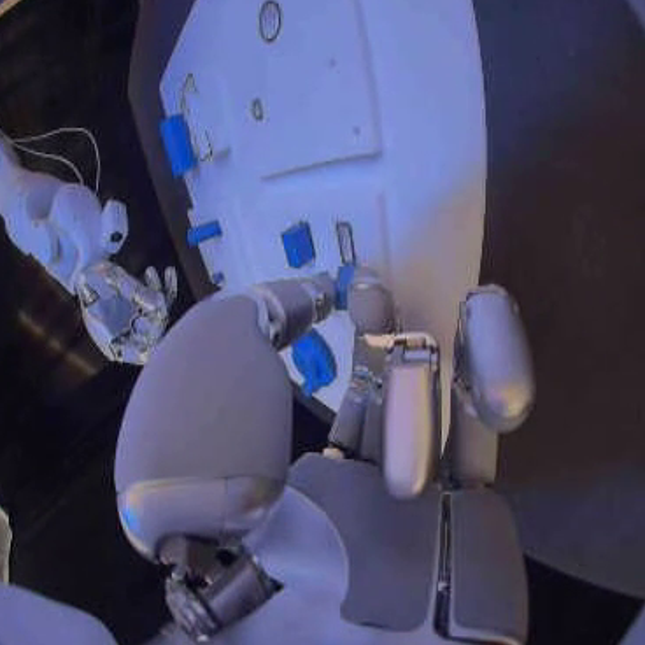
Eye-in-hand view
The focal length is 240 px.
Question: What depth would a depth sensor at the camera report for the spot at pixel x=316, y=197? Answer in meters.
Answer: 0.155 meters

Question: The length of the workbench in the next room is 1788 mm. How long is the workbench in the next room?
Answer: 1788 mm

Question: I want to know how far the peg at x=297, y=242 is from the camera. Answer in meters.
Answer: 0.162 meters

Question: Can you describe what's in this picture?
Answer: A grey robotic hand reaches over a white board with several blue pieces on it, while another robotic hand is visible off to the left.

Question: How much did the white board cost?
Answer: I can't tell its price from the photo.

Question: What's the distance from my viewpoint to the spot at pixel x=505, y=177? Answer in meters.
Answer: 0.081 meters

